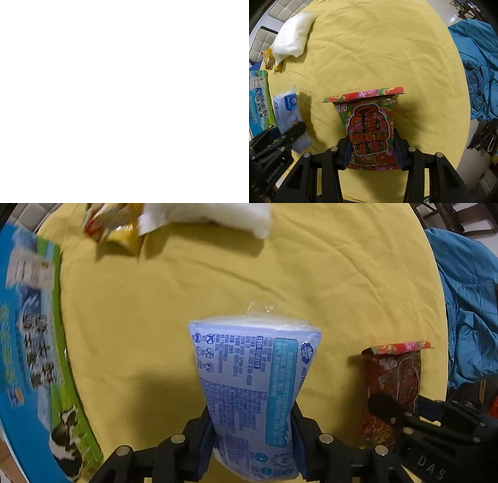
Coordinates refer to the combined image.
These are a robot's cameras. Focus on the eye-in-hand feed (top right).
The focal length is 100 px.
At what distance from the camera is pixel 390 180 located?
0.152 meters

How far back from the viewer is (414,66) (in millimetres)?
117

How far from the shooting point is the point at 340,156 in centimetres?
7.3

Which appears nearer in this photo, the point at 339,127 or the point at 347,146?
the point at 347,146

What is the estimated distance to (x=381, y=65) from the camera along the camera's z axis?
0.403 feet

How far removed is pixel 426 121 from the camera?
125 mm

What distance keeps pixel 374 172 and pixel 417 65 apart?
197mm

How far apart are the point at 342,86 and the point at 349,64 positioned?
0.034 m

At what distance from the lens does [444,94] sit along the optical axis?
115 mm

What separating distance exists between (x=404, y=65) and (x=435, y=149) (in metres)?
0.146

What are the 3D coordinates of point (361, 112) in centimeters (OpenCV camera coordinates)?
(-1.2, 0.8, 9.8)

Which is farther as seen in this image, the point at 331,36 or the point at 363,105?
the point at 331,36

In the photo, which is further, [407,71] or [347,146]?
[407,71]

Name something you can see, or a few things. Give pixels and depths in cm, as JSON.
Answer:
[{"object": "red pack", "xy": [370, 131], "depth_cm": 9.9}]

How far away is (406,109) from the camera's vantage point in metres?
0.127

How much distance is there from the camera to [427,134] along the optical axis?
12.7 cm

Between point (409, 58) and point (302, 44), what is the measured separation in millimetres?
200

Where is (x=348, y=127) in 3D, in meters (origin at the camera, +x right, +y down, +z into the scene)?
(-0.026, 0.024, 0.099)
